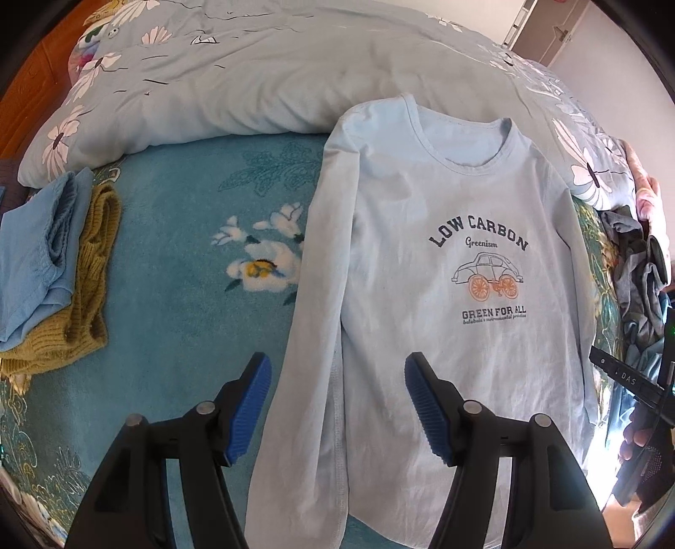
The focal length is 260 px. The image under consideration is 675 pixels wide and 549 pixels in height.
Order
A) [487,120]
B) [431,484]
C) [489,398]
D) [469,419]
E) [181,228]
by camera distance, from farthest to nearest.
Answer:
[487,120] → [181,228] → [489,398] → [431,484] → [469,419]

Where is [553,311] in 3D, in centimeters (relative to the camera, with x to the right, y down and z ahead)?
(25.7, 2.4, 22.6)

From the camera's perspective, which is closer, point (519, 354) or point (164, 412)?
point (164, 412)

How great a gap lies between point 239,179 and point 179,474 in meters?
0.289

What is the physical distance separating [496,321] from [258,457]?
24.0cm

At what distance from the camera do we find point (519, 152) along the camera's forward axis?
0.253 m

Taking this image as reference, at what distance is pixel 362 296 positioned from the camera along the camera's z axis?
0.689ft

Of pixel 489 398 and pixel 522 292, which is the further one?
pixel 522 292

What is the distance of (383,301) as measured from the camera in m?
0.211

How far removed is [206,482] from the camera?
45 millimetres

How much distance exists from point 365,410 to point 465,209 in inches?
8.83

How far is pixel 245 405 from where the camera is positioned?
7.9 cm

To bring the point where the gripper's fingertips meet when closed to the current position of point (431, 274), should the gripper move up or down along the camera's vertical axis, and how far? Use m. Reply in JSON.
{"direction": "up", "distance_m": 0.049}

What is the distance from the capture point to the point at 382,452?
172mm

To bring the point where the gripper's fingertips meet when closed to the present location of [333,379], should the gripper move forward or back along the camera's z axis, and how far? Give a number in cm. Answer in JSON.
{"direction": "forward", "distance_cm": 5.8}

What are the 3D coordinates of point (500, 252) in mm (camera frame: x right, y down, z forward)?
(178, -41, 237)

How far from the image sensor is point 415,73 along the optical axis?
25.3cm

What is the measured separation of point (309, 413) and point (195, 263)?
0.525 ft

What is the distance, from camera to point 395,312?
209 millimetres

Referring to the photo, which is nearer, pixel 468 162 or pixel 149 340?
pixel 149 340

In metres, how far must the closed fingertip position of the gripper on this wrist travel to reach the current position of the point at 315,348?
0.047

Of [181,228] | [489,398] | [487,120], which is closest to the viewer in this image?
[489,398]

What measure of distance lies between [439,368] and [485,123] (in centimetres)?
30.6

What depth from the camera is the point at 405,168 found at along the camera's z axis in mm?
247

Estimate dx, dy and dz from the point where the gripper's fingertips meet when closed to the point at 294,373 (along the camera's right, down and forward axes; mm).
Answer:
(-29, 24, 44)

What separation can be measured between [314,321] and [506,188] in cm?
29.7

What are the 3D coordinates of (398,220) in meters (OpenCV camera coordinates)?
(0.059, -0.067, 0.235)
